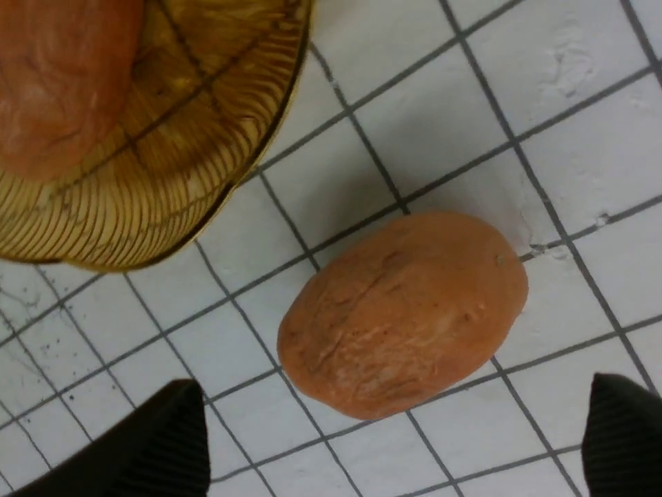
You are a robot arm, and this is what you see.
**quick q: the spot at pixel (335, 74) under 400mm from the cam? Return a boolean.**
True

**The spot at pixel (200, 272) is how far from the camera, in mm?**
About 290mm

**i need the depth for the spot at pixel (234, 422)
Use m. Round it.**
About 0.32m

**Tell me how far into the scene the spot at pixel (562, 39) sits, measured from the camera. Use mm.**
About 197mm

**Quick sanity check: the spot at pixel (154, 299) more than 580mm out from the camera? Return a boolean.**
False

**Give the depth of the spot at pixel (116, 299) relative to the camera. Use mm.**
About 318mm

